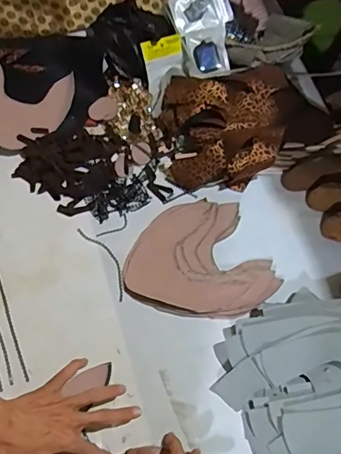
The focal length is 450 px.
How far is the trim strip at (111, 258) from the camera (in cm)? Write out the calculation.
Edge pixels: (78, 228), (122, 301)
Actual size ≈ 13.0 cm
Apparent size = √((122 - 78)² + (301 - 228)²) = 85 px
Depth = focal length · actual size / apparent size = 450 · 13.0 / 85 = 68.8 cm
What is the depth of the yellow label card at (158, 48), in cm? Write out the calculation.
Edge pixels: (142, 54), (181, 43)
Actual size ≈ 6.6 cm
Apparent size = √((181 - 142)² + (54 - 43)²) = 41 px
Depth = focal length · actual size / apparent size = 450 · 6.6 / 41 = 72.4 cm
